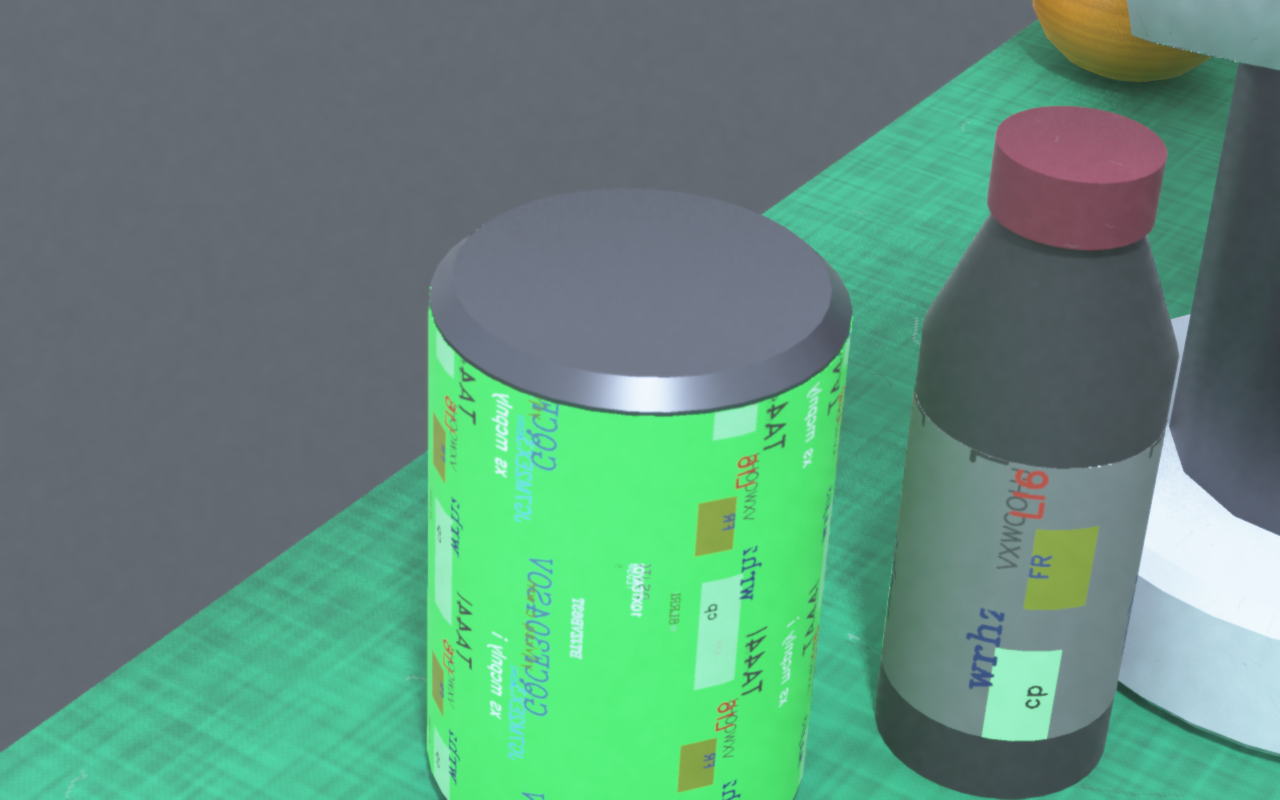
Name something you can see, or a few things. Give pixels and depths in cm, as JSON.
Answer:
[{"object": "can", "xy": [629, 499], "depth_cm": 42.1}]

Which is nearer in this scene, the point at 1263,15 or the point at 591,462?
the point at 591,462

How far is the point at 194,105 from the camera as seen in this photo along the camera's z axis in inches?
100.94

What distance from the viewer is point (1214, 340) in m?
0.515

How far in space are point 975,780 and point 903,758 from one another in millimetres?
16

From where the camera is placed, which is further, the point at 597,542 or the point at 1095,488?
the point at 1095,488

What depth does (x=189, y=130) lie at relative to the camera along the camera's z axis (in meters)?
2.517

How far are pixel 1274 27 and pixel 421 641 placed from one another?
211mm

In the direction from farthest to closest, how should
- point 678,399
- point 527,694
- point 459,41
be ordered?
point 459,41, point 527,694, point 678,399

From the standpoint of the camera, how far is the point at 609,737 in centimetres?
44.9

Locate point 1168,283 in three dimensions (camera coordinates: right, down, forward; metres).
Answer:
(0.140, -0.031, 0.673)

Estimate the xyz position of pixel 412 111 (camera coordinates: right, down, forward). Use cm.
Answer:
(-23.1, -29.3, 257.6)

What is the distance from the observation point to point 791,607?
1.481 feet

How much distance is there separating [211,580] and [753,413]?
4.998ft

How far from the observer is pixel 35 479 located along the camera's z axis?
78.62 inches

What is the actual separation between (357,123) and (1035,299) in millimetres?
2148

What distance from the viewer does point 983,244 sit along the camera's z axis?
0.454 metres

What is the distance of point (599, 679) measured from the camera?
442 millimetres
